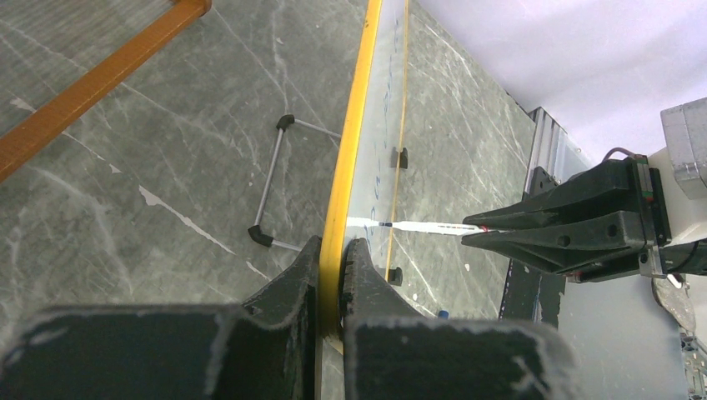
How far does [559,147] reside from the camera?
0.758 m

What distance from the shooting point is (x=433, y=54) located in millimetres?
629

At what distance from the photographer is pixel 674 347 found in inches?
28.25

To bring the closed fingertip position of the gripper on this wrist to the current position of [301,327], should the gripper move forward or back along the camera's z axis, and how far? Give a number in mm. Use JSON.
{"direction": "back", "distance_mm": 90}

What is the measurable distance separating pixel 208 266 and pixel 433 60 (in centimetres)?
50.7

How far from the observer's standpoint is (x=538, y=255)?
0.925 feet

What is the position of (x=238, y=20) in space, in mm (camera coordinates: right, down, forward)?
(-135, -215, 422)

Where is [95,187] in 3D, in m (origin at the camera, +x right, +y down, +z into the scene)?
(-0.208, -0.012, 0.288)

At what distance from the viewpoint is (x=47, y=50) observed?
0.303 metres

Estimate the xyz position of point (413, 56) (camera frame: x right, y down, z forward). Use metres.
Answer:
(0.100, -0.242, 0.592)

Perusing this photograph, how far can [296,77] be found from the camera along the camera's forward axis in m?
0.440

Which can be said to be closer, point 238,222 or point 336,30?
point 238,222

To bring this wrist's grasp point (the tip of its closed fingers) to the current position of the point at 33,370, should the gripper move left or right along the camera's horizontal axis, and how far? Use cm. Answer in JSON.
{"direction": "left", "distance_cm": 2.1}

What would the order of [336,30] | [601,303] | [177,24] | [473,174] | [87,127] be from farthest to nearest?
1. [601,303]
2. [473,174]
3. [336,30]
4. [177,24]
5. [87,127]

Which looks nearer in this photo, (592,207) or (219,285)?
(592,207)

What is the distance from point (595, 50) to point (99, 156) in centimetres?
79.7

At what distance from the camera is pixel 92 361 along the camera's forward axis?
0.030 metres

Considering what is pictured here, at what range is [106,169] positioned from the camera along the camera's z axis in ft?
0.975

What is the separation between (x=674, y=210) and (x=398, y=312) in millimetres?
227

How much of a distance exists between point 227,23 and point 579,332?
0.668m

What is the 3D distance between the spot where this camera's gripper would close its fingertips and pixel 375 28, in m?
0.094

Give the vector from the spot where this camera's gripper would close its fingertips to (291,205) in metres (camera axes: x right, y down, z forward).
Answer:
(-0.058, -0.014, 0.227)

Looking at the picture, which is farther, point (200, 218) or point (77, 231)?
point (200, 218)

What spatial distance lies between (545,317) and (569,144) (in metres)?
0.446

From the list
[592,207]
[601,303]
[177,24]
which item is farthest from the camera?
[601,303]

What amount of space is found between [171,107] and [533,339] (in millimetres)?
381

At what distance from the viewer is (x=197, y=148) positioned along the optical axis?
0.344 metres
